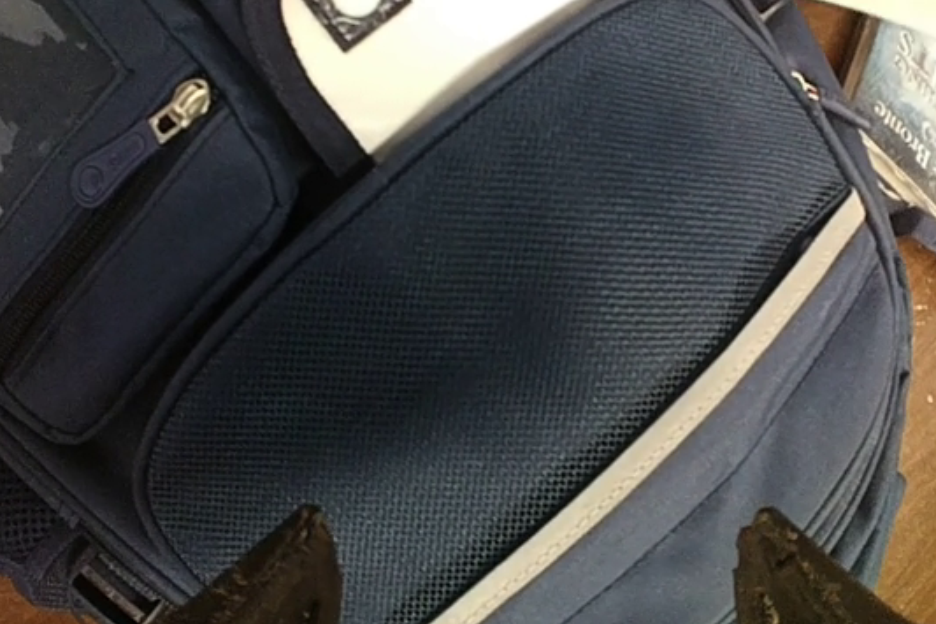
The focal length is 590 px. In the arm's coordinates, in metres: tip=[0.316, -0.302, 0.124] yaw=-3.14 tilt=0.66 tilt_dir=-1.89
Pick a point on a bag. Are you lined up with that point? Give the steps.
Bag: pixel (471, 252)
Spot straight below the gripper: (486, 481)
Gap right in the image ≈ -0.006 m
Gap up in the image ≈ 0.060 m
Image right, in the arm's axes = (cos(yaw), sin(yaw)) = (cos(-3.14), sin(-3.14)) = (-1.000, -0.002)
Image up, in the arm's axes = (-sin(yaw), cos(yaw)) = (0.002, -1.000)
Move = gap right * image right + gap up * image up = -0.006 * (-1.000, -0.002) + 0.060 * (0.002, -1.000) = (0.006, -0.060) m
Goal = tip + move = (0.316, -0.302) + (0.006, -0.060) = (0.322, -0.362) m
Distance to move = sqrt(0.006^2 + (-0.060)^2) = 0.060 m
Lined up (within 0.02 m)? 0.060 >= 0.02, so no
